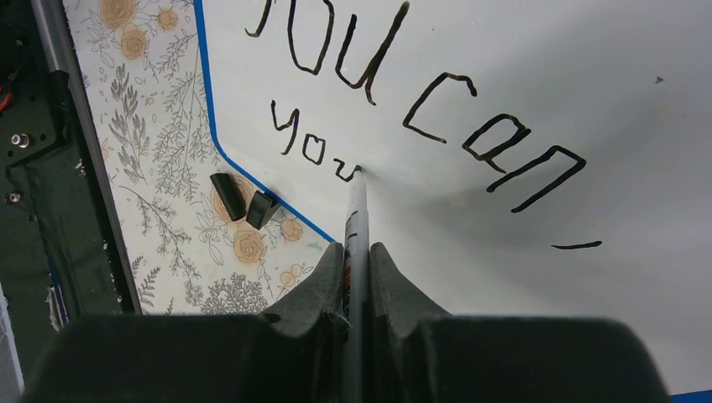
Question: Give the depth of point (142, 214) relative to the camera. Give it in centimetres. Number only.
Answer: 31.9

Question: Say whether point (681, 53) sits closer to the lens than point (95, 171) does. Write 1 for yes and 0 for no.
Answer: 1

Question: Quick one: depth of point (599, 106)? Give it in centimetres. Number only.
Answer: 11.1

Question: does point (356, 78) sit closer to the lens than point (402, 241) does
Write 1 for yes and 0 for no.
Answer: 1

Question: How far away from the viewer does point (514, 107) sit? Give it in centimetres. Number only.
Answer: 12.6

Question: how far between point (402, 241) and point (356, 78)
Give it in centimetres. Number only.
Answer: 9.6

